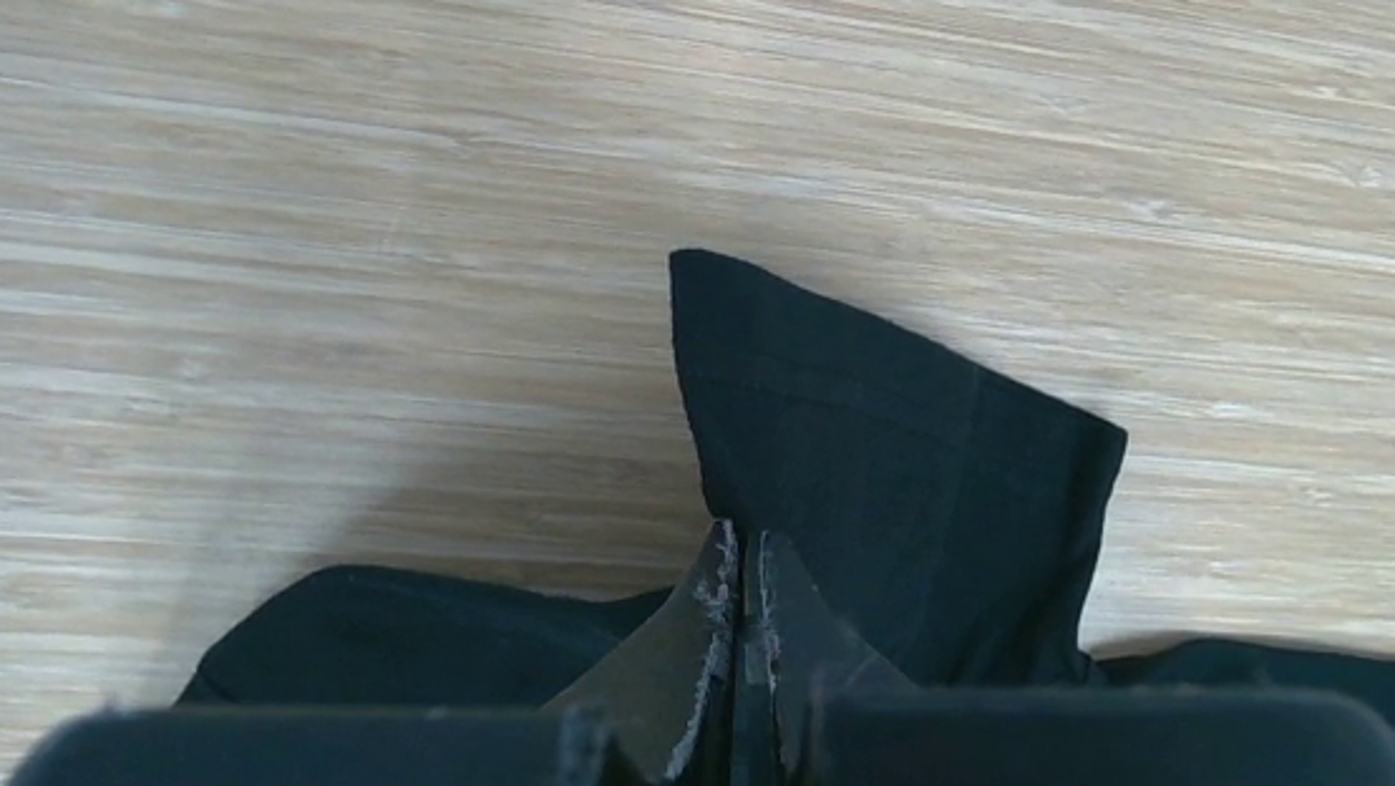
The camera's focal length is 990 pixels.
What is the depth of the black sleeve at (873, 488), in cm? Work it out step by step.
Real span ≈ 12.1 cm
Endpoints: (683, 402), (1089, 586)
Span in pixels = √((1089 − 683)² + (586 − 402)²) = 446 px
Distance from the camera = focal length × real span ÷ span in pixels = 990 × 12.1 ÷ 446 = 26.9 cm
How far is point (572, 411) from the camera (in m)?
0.242
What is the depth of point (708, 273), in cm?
24.3
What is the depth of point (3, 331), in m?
0.217
